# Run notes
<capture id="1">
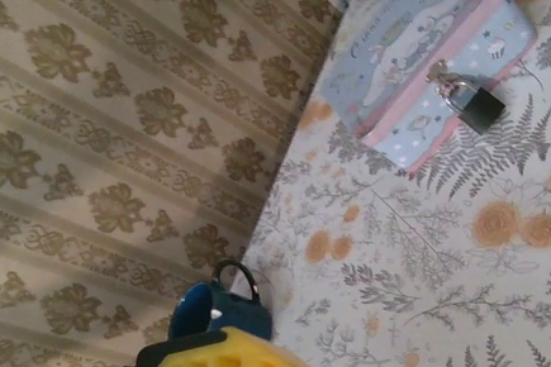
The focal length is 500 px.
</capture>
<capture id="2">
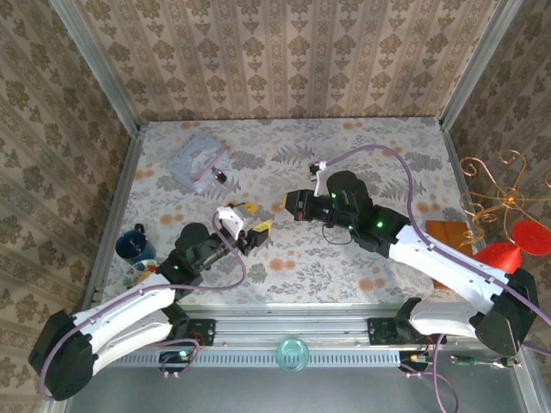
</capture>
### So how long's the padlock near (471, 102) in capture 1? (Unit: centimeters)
around 6.9 cm

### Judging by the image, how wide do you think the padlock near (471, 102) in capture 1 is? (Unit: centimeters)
around 3.1 cm

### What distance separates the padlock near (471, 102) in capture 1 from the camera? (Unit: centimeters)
around 43.2 cm

